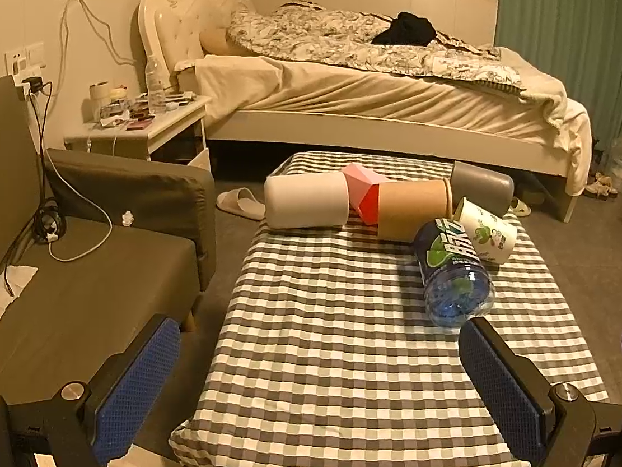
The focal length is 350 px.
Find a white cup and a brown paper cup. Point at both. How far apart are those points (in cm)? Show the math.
White cup: at (306, 202), depth ≈ 42.1 cm
Brown paper cup: at (412, 211), depth ≈ 39.0 cm
Difference in the image plane ≈ 12.4 cm
Depth difference = 42.1 - 39.0 = 3.1 cm
Total distance = √(difference in the image plane² + depth difference²) = √(12.4² + 3.1²) = 12.8 cm
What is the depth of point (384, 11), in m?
2.350
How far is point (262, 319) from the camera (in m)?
0.323
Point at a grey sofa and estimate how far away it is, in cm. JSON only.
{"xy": [51, 286], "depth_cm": 57.7}
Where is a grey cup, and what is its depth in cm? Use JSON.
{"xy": [482, 183], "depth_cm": 47.4}
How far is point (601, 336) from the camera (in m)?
0.856
